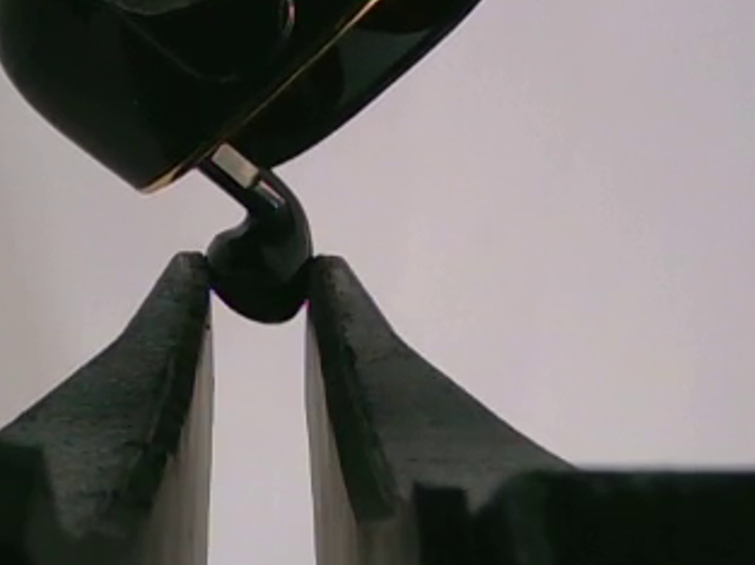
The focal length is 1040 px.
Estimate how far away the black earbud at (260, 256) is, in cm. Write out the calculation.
Real size ≈ 2.1 cm
Opposite edges: (253, 165), (265, 321)
Size in pixels = sqrt((265 - 253)^2 + (321 - 165)^2) = 156 px
Distance from the camera = focal length * real size / size in pixels = 1040 * 2.1 / 156 = 14.0 cm
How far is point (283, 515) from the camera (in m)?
0.73
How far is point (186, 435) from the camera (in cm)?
8.9
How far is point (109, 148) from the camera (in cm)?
11.8
